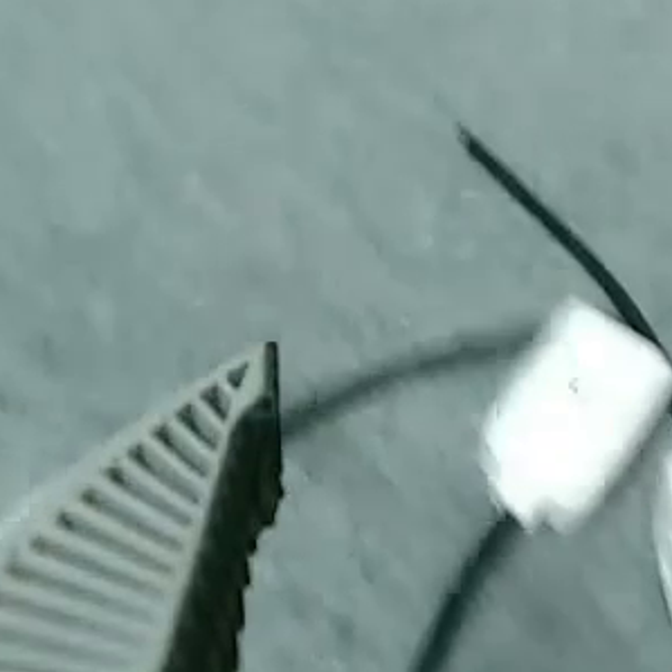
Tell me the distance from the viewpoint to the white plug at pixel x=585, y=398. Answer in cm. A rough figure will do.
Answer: 25 cm
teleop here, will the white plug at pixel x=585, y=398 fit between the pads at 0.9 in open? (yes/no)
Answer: no
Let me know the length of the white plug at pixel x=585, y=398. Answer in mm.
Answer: 55 mm
